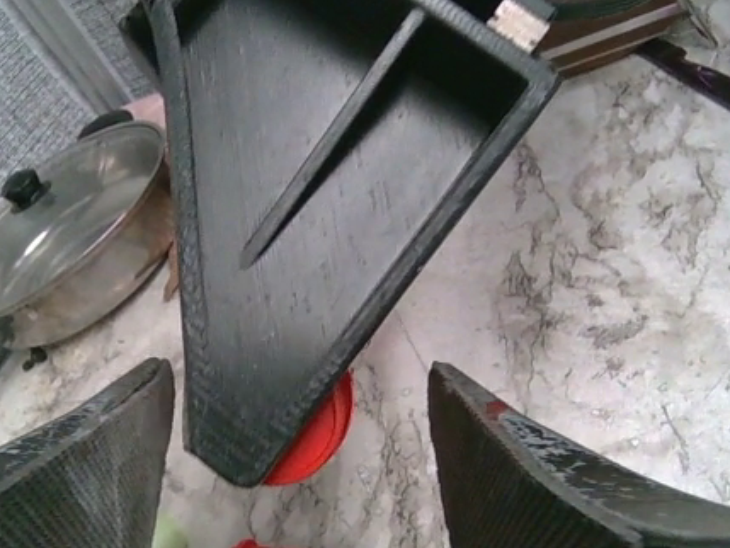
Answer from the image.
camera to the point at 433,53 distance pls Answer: 10.9 cm.
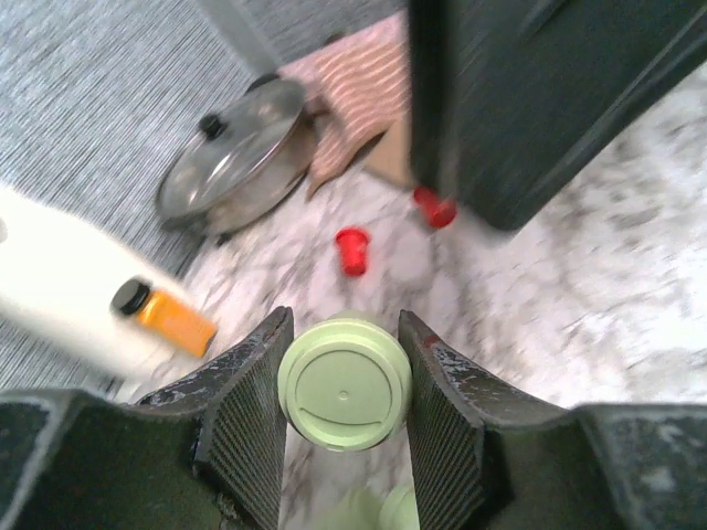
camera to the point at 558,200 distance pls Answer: 36.1 cm.
